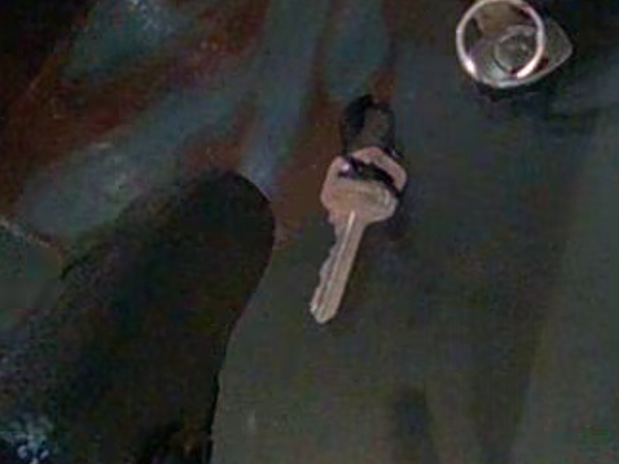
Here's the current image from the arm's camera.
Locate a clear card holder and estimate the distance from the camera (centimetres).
This photo doesn't show any clear card holder.
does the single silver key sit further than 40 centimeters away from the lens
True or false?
False
